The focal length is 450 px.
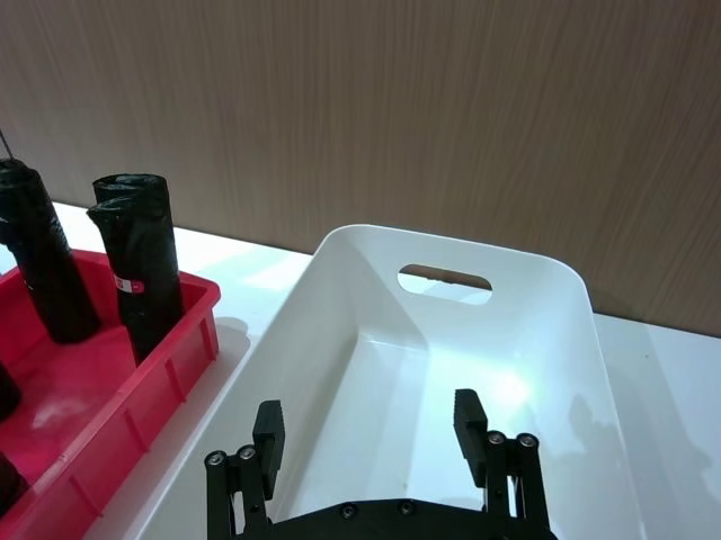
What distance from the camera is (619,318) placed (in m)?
0.46

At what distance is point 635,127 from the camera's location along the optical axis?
14.03 inches

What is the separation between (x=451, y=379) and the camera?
1.261ft

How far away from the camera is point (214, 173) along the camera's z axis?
50.6 centimetres

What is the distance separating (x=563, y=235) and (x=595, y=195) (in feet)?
0.16

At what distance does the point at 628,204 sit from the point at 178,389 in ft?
1.35

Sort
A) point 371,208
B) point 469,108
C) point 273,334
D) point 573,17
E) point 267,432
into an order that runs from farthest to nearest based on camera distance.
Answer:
point 371,208, point 469,108, point 573,17, point 273,334, point 267,432

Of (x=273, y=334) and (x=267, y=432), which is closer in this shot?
(x=267, y=432)

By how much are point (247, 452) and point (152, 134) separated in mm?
459

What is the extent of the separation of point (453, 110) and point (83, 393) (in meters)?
0.39

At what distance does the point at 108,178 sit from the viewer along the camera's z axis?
0.31 m

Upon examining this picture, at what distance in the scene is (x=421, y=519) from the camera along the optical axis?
111 mm

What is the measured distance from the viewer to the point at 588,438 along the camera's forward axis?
0.850 feet

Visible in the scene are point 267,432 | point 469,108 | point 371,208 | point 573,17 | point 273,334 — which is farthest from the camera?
point 371,208

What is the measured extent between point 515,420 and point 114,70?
0.52 m

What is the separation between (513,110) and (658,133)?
115 millimetres

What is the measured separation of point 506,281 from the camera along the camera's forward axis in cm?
35.7

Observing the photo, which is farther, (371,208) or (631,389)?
(371,208)

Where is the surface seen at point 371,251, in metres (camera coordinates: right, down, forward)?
(0.011, -0.016, 0.369)

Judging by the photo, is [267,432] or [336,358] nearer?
[267,432]

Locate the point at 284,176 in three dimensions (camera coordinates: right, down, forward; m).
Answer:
(-0.080, -0.103, 0.482)

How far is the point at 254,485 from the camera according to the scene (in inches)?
5.18

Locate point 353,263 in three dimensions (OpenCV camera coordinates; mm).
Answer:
(-4, -6, 375)
